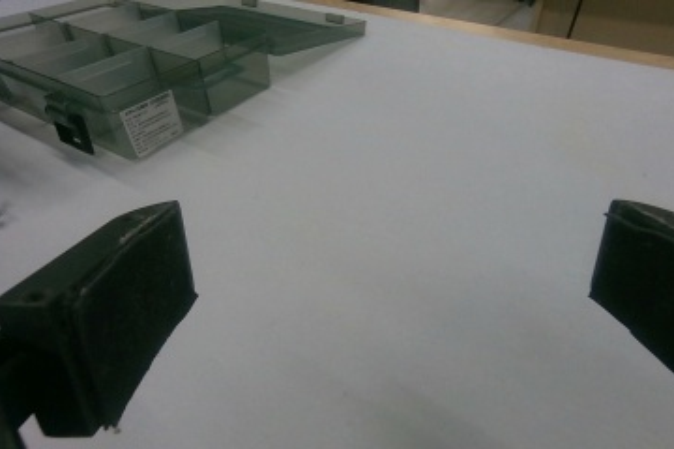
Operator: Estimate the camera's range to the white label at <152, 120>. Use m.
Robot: 0.235
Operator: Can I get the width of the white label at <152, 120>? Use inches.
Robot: 1.3
